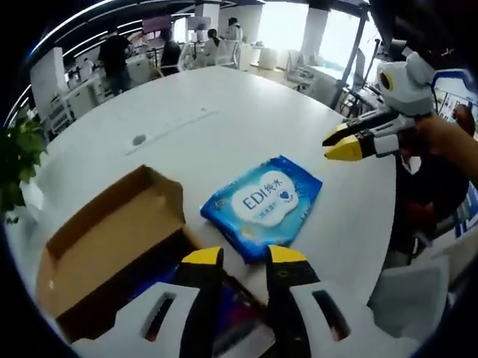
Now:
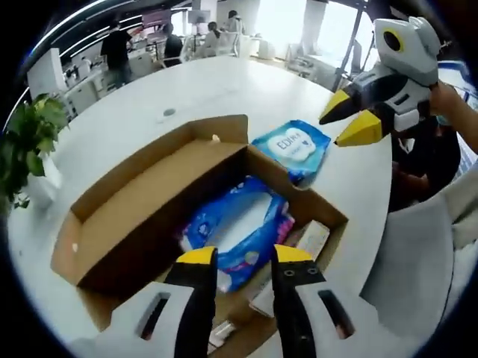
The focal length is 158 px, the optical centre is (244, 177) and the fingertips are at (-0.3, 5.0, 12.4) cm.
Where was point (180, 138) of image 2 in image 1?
[135, 184]
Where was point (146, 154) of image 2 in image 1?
[98, 204]
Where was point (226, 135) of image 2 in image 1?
[170, 201]
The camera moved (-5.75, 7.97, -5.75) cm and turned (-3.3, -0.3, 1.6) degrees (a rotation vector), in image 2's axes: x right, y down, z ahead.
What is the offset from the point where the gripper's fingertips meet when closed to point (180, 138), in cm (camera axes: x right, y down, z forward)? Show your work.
In image 1: (135, 184)
Lens distortion: too large to triangulate
Depth ~ 27.7 cm
Right of the camera ~ -12.2 cm
Down from the camera ~ -7.5 cm
From the fingertips = (right, down, depth) - fingertips = (-12.2, -7.5, 27.7) - (-0.3, 5.0, 12.4) = (-11.9, -12.5, 15.3) cm
Between the fingers? no
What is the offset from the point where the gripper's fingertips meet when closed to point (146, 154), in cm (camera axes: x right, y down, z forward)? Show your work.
In image 1: (98, 204)
Lens distortion: too large to triangulate
Depth ~ 23.8 cm
Right of the camera ~ -17.3 cm
Down from the camera ~ -4.2 cm
From the fingertips = (right, down, depth) - fingertips = (-17.3, -4.2, 23.8) - (-0.3, 5.0, 12.4) = (-17.0, -9.2, 11.4) cm
Between the fingers? no
